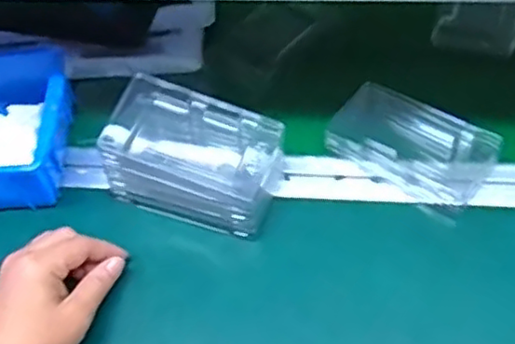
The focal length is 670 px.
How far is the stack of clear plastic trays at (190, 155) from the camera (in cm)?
54.3
